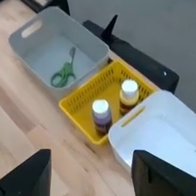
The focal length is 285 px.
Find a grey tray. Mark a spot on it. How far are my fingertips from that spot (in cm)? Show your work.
Where the fingertips would meet: pixel (93, 160), depth ≈ 10.9 cm
Grey tray: pixel (49, 51), depth ≈ 67.9 cm
Forward = object depth - fingertip depth = 67.9 - 10.9 = 57.0 cm
Right of the fingertips ≈ -4.9 cm
Down from the fingertips ≈ -16.4 cm
Distance = √(forward² + right² + down²) = √(57.0² + (-4.9)² + (-16.4)²) = 59.5 cm
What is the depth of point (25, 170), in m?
0.084
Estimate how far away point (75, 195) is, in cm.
51.2
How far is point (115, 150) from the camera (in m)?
0.474
